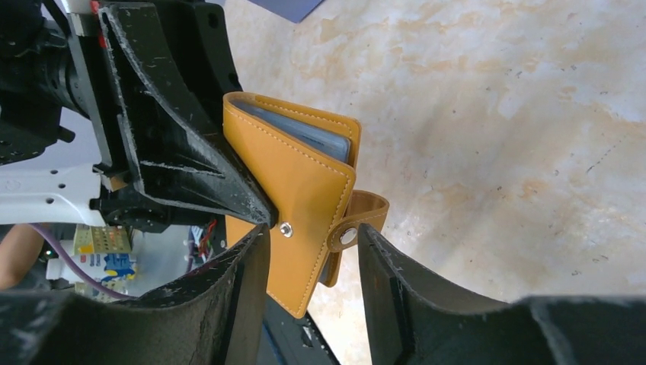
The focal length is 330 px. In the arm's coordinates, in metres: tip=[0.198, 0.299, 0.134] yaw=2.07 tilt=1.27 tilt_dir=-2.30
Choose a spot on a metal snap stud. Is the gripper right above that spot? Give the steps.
Metal snap stud: pixel (348, 236)
Going straight down, the gripper lands at: (328, 231)
Offset right in the image ≈ 0.005 m
Offset up in the image ≈ -0.002 m
Image right, in the arm's axes = (cos(yaw), sin(yaw)) = (cos(2.07), sin(2.07)) = (-0.479, 0.878)
Image up, in the arm's axes = (-sin(yaw), cos(yaw)) = (-0.878, -0.479)
Move = offset right × image right + offset up × image up = 0.005 × (-0.479, 0.878) + (-0.002) × (-0.878, -0.479) = (-0.001, 0.005) m
New position = tip + move = (0.198, 0.299) + (-0.001, 0.005) = (0.197, 0.304) m
Distance to move = √((-0.001)² + 0.005²) = 0.005 m
Lined up (within 0.02 m)? 0.005 < 0.02, so yes
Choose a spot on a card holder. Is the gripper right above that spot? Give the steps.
Card holder: pixel (295, 141)
Going straight down, the gripper lands at: (328, 231)
Offset right in the image ≈ 0.005 m, ignoring height (the point only appears left of the landing spot because of the viewpoint)
Offset up in the image ≈ 0.037 m
Image right, in the arm's axes = (cos(yaw), sin(yaw)) = (cos(2.07), sin(2.07)) = (-0.479, 0.878)
Image up, in the arm's axes = (-sin(yaw), cos(yaw)) = (-0.878, -0.479)
Move = offset right × image right + offset up × image up = 0.005 × (-0.479, 0.878) + 0.037 × (-0.878, -0.479) = (-0.035, -0.013) m
New position = tip + move = (0.198, 0.299) + (-0.035, -0.013) = (0.163, 0.286) m
Distance to move = √((-0.035)² + (-0.013)²) = 0.037 m
Lined up (within 0.02 m)? 0.037 ≥ 0.02, so no
